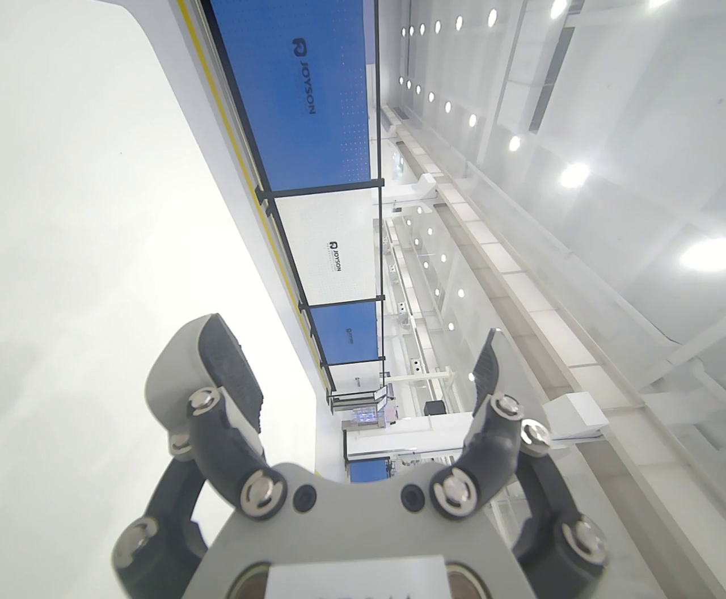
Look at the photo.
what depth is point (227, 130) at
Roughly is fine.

1.5 meters

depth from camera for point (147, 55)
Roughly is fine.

0.3 meters

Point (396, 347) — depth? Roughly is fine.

5.1 meters

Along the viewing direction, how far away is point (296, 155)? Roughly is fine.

1.6 meters

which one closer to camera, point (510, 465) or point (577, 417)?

point (510, 465)

